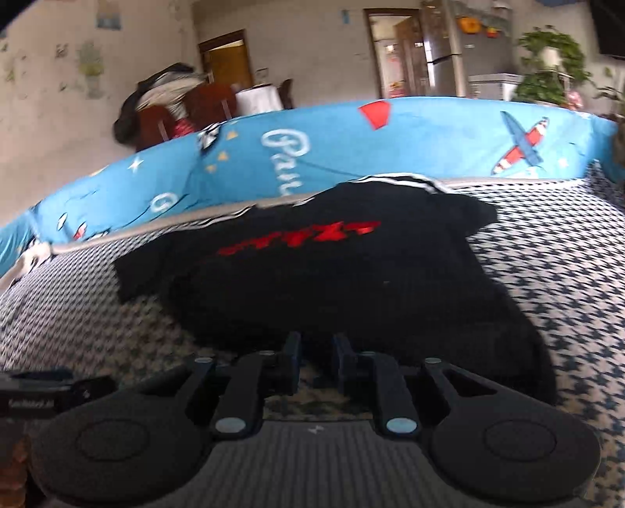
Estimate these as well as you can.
Prompt: how far is the point at (95, 366) from the point at (117, 251) in real life
1) 54.7 in
2) 111.5 in
3) 26.8 in
4) 13.2 in
Response: 4) 13.2 in

Prompt: how far is the point at (86, 374) from the point at (162, 338) in real life
1) 0.5 in
2) 1.0 in
3) 4.2 in
4) 2.0 in
Response: 3) 4.2 in

Prompt: how far is the point at (134, 326) from the point at (454, 354) in real life
1) 13.1 in
2) 24.5 in
Response: 1) 13.1 in

Prompt: distance camera the point at (86, 374)
1) 4.5 in
2) 9.1 in
Response: 2) 9.1 in

